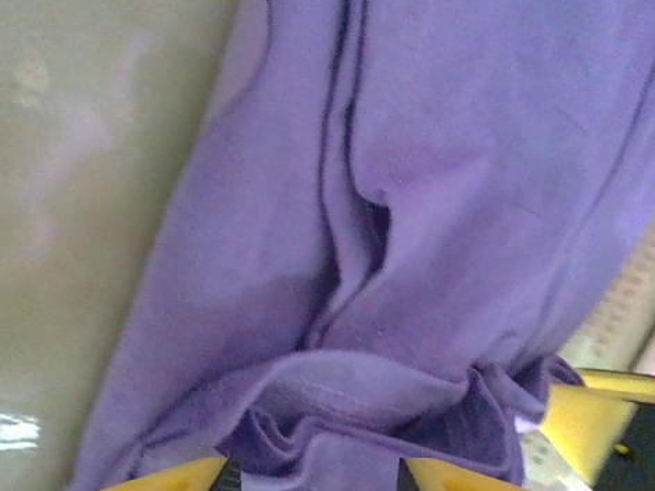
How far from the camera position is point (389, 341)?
145 mm

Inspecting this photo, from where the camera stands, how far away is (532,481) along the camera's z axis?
37.6 centimetres

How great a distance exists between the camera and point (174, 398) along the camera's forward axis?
111 millimetres

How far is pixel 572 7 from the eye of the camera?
15.4cm

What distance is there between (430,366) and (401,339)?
0.042 feet

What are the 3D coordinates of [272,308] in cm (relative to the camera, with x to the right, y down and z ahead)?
(-1.2, 1.4, 12.1)

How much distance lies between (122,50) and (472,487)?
3.31 inches

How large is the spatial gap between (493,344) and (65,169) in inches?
5.27

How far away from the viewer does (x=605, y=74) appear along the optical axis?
169 millimetres

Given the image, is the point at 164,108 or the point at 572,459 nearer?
the point at 164,108

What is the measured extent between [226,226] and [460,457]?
10.0cm

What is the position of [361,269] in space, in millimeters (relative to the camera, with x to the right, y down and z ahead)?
(8, 6, 126)

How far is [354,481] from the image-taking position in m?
0.133

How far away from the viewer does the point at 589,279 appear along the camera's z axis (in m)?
0.202

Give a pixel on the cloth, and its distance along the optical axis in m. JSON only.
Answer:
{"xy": [450, 156], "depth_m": 0.140}

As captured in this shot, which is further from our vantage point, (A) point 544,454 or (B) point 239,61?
(A) point 544,454

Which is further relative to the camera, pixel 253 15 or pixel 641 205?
pixel 641 205

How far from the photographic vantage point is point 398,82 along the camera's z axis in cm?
11.9
